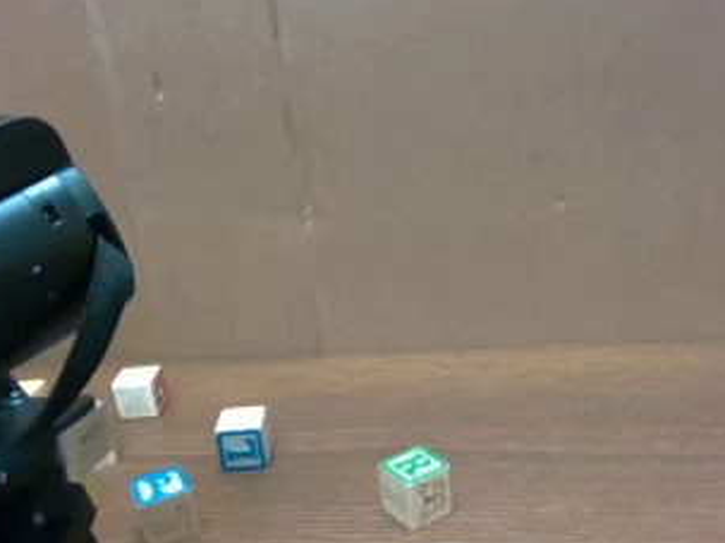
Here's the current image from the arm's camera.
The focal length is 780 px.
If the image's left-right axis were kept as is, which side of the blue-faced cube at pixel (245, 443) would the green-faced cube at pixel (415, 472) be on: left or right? Right.
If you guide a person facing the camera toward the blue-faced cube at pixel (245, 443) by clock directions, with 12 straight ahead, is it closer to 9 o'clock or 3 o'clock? 3 o'clock.
